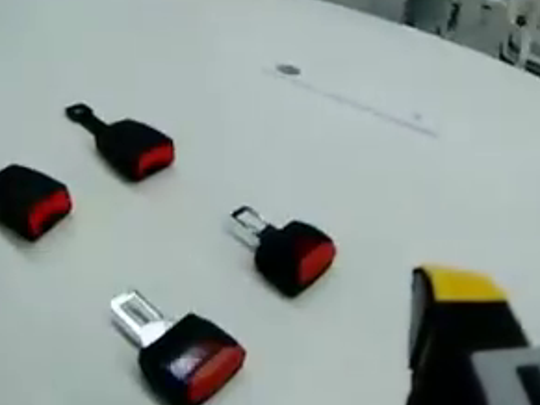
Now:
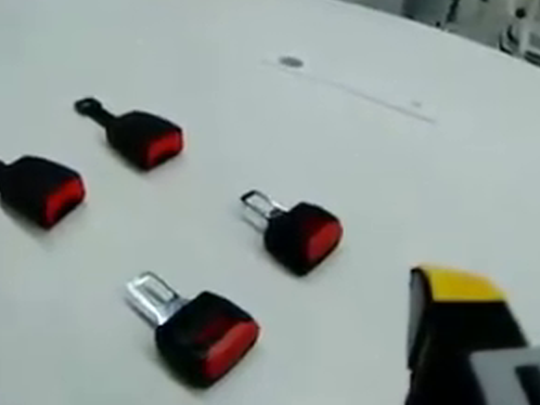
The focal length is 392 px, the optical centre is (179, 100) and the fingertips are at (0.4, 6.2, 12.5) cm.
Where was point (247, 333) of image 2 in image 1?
[233, 358]
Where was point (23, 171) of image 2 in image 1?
[9, 181]
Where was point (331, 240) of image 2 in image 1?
[323, 261]
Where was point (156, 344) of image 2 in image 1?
[140, 366]
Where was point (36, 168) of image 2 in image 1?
[22, 177]
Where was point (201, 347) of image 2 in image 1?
[185, 372]
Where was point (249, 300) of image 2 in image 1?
[235, 323]
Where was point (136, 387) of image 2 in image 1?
out of view
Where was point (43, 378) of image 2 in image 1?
[28, 394]
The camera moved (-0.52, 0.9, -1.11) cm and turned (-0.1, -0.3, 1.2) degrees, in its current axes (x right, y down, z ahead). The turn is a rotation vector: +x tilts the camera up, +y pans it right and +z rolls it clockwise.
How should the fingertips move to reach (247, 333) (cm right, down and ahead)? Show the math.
In image 1: (233, 358)
Lens distortion: too large to triangulate
Estimated depth ≈ 19.6 cm
Right of the camera ≈ 3.9 cm
Down from the camera ≈ 13.5 cm
From the fingertips = (right, down, depth) - fingertips = (3.9, 13.5, 19.6) - (0.4, 6.2, 12.5) = (3.5, 7.3, 7.1) cm
Is that point where the fingertips would close? no
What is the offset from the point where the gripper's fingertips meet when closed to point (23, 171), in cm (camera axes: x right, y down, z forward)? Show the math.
In image 1: (9, 181)
Lens distortion: too large to triangulate
Estimated depth ≈ 30.6 cm
Right of the camera ≈ -13.1 cm
Down from the camera ≈ 6.0 cm
From the fingertips = (right, down, depth) - fingertips = (-13.1, 6.0, 30.6) - (0.4, 6.2, 12.5) = (-13.5, -0.2, 18.1) cm
Is that point where the fingertips would close? no
